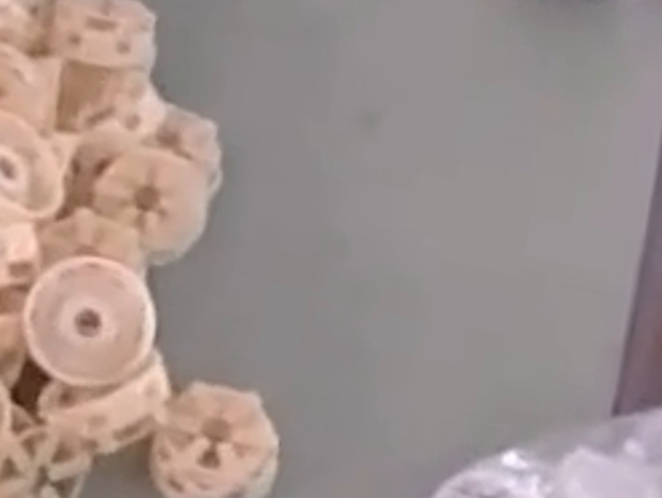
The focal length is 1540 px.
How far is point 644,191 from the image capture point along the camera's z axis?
1045 millimetres

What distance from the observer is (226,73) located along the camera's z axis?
1.074 meters

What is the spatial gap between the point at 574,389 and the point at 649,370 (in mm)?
61

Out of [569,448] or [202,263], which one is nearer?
[569,448]

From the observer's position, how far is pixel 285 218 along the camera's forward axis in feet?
3.340

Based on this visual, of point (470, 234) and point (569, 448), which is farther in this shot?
point (470, 234)

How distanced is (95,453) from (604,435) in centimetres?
27.4

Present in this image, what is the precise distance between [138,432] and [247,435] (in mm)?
60

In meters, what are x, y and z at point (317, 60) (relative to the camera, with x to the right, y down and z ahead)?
(-0.010, -0.134, 1.091)

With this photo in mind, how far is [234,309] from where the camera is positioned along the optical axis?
0.983 metres

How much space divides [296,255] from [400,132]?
0.395ft

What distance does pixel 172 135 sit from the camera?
0.961 meters

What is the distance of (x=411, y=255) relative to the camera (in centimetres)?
101.0

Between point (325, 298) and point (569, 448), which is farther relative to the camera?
point (325, 298)

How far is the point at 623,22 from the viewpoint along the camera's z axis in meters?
1.148

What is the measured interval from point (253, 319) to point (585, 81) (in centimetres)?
30.9

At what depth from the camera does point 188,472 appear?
0.807 meters

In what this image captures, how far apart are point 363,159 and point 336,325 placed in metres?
0.122

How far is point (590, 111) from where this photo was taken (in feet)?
3.576

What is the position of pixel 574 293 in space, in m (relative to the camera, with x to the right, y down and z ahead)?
(0.153, 0.028, 0.990)

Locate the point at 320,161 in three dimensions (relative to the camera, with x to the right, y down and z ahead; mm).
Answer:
(-7, -59, 1038)
